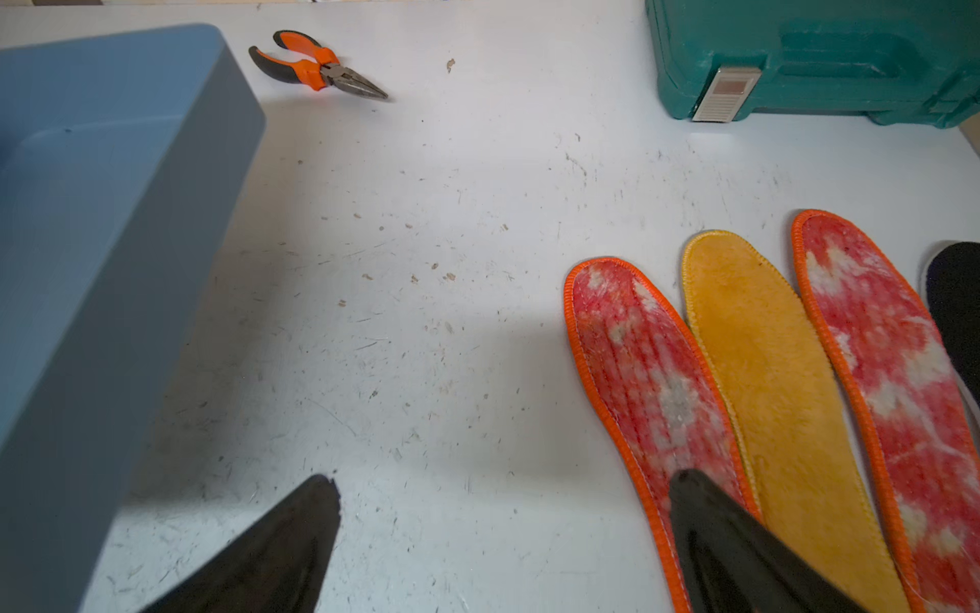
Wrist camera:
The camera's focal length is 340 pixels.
> Along the line the hand is pointing, how far ahead of the fingertips does the red-speckled insole at (648,381) lie, in meters?
About 0.106 metres
> Is the red-speckled insole at (648,381) within 0.05 metres of the gripper's line of approach? True or false?
False
> left or right of the jaws: the yellow insole at (753,330)
Right
> Distance from the jaw tips to the yellow insole at (753,330) along the approach axis, in meters?
About 0.129 metres
